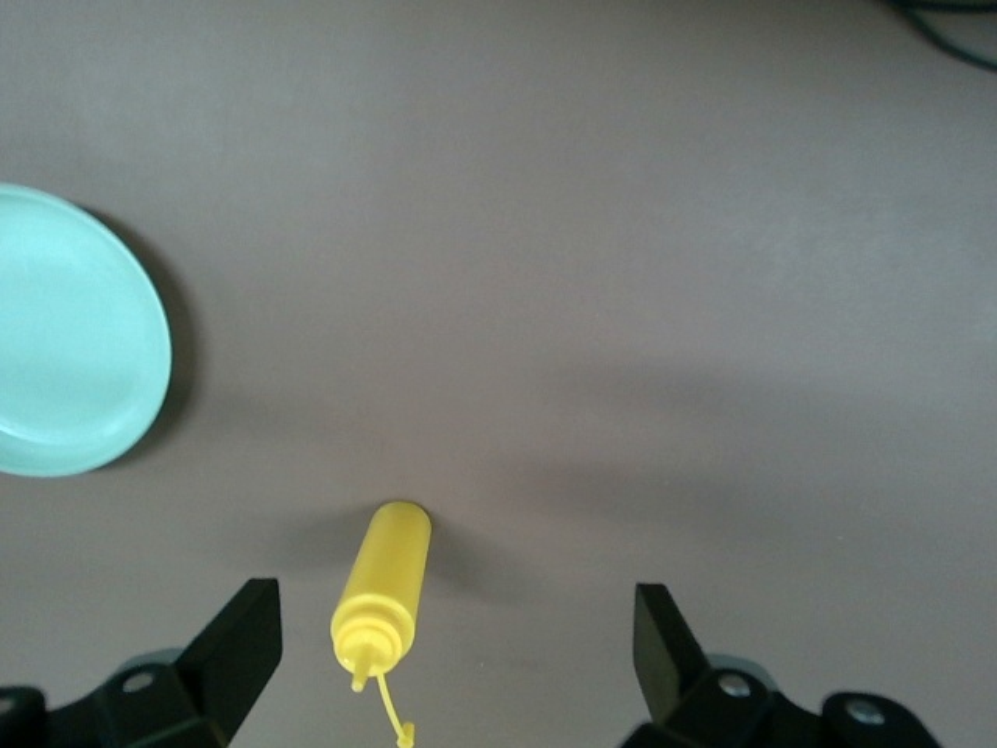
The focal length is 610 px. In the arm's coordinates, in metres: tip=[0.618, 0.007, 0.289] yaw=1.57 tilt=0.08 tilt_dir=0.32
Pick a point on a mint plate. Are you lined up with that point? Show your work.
Mint plate: pixel (70, 351)
Spot straight below the gripper: (473, 379)
Error right in the picture ≈ -0.290 m
Error up in the picture ≈ 0.027 m
Picture right, in the arm's axes = (cos(yaw), sin(yaw)) = (cos(1.57), sin(1.57)) = (0.001, 1.000)
Picture up, in the arm's axes = (-sin(yaw), cos(yaw)) = (-1.000, 0.001)
Move = error right × picture right + error up × picture up = -0.290 × (0.001, 1.000) + 0.027 × (-1.000, 0.001) = (-0.027, -0.290) m
New position = tip + move = (0.618, 0.007) + (-0.027, -0.290) = (0.591, -0.283) m
Length of the move = √((-0.027)² + (-0.290)²) = 0.291 m
Lined up (within 0.02 m)? 0.291 ≥ 0.02, so no
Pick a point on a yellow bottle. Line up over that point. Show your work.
Yellow bottle: pixel (391, 580)
Spot straight below the gripper: (473, 379)
Error right in the picture ≈ -0.050 m
Error up in the picture ≈ -0.099 m
Picture right, in the arm's axes = (cos(yaw), sin(yaw)) = (cos(1.57), sin(1.57)) = (0.001, 1.000)
Picture up, in the arm's axes = (-sin(yaw), cos(yaw)) = (-1.000, 0.001)
Move = error right × picture right + error up × picture up = -0.050 × (0.001, 1.000) + (-0.099) × (-1.000, 0.001) = (0.099, -0.050) m
New position = tip + move = (0.618, 0.007) + (0.099, -0.050) = (0.717, -0.043) m
Length of the move = √(0.099² + (-0.050)²) = 0.111 m
Lined up before moving (within 0.02 m)? 0.111 ≥ 0.02, so no
